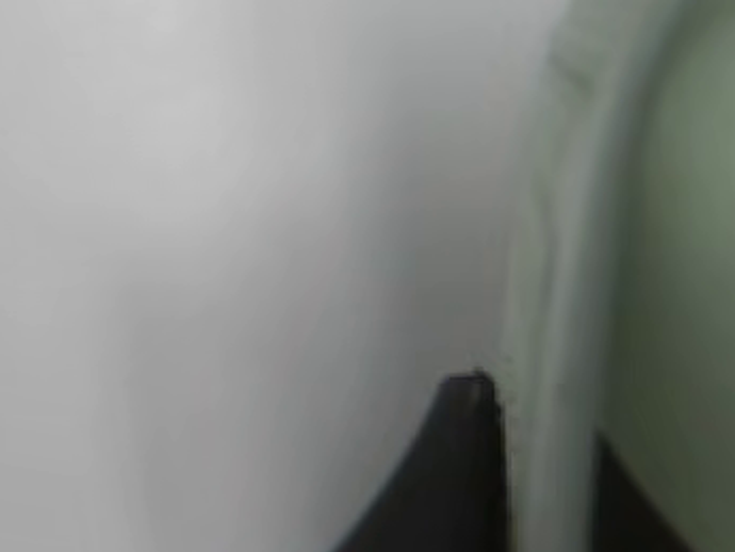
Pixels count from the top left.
Along the viewing direction, how far away is point (650, 269)? Roughly is fine.
approximately 18 cm
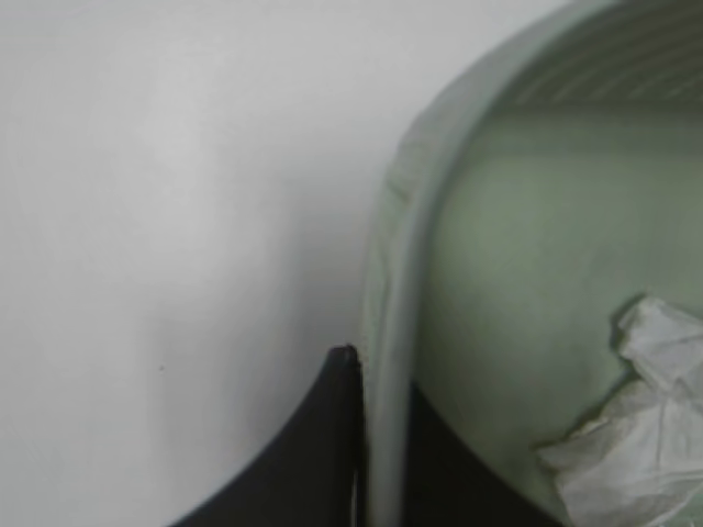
Along the viewing direction, how far away is point (142, 231)? Roughly is fine.
approximately 20 cm
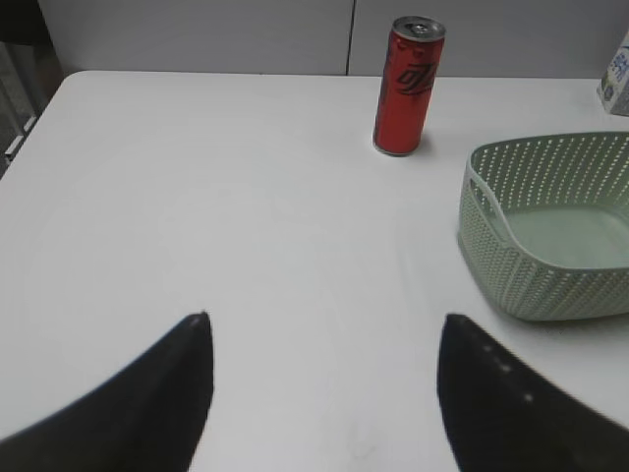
Along the viewing direction, how far away is point (288, 21)? Roughly is fine.
approximately 64 cm
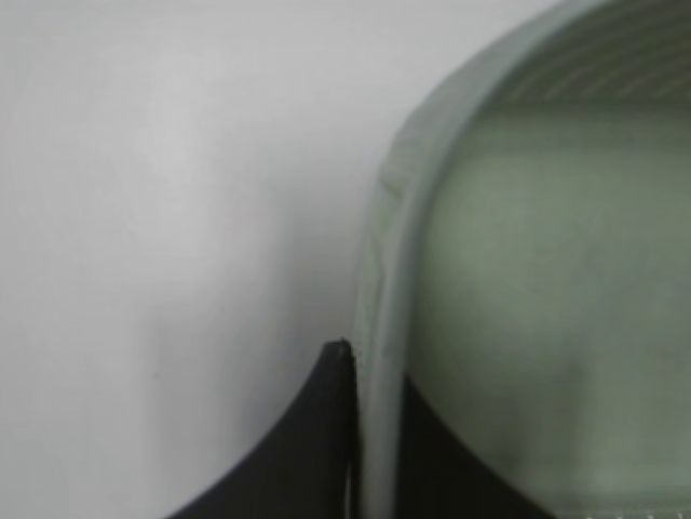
Along the viewing direction, how far away is point (574, 280)? Roughly is fine.
approximately 18 cm
